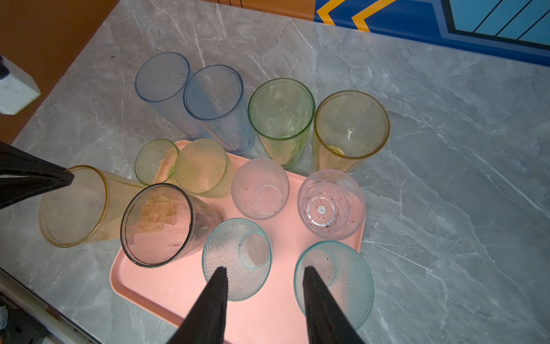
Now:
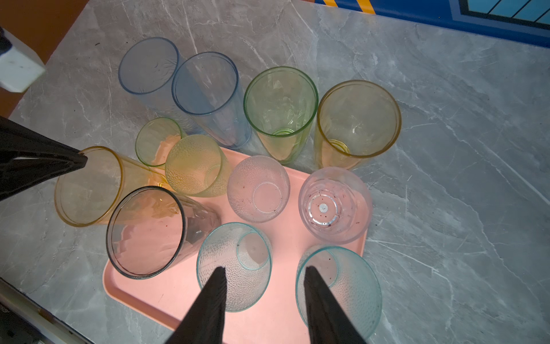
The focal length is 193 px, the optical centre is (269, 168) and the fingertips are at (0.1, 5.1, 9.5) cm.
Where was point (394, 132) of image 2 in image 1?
[384, 136]
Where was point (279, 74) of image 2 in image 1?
[280, 84]
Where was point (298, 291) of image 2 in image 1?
[296, 289]
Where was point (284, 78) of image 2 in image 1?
[285, 88]
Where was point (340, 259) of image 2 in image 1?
[338, 259]
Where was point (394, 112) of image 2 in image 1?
[383, 118]
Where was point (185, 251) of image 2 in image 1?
[191, 244]
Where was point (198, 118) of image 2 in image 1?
[206, 123]
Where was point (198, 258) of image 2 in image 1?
[204, 251]
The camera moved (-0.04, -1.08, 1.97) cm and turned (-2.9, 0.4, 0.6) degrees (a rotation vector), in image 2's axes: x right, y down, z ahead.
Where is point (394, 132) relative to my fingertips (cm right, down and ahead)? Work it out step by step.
In image 1: (384, 136)
Lens distortion: small, but non-square pixels can throw off triangulation
Depth by eye ~ 19.5 cm
Right of the camera ~ 12.8 cm
Down from the camera ~ -3.3 cm
Offset = (right, down, depth) - fingertips = (12.8, -3.3, 19.5) - (0.1, 5.1, 9.5) = (12.7, -8.4, 10.0) cm
Between the fingers? no
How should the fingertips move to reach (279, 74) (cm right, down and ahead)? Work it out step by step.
In image 1: (280, 84)
Lens distortion: small
With the camera's turn undone = (280, 84) rotated by (2.9, -0.4, -0.6) degrees = (278, 72)
Disparity in y = 72 - 74 = -2 px, too small to triangulate
Depth by eye ~ 22.7 cm
Right of the camera ~ 1.3 cm
Down from the camera ~ -10.3 cm
Offset = (right, down, depth) - fingertips = (1.3, -10.3, 22.7) - (0.1, 5.1, 9.5) = (1.2, -15.4, 13.2) cm
Between the fingers? no
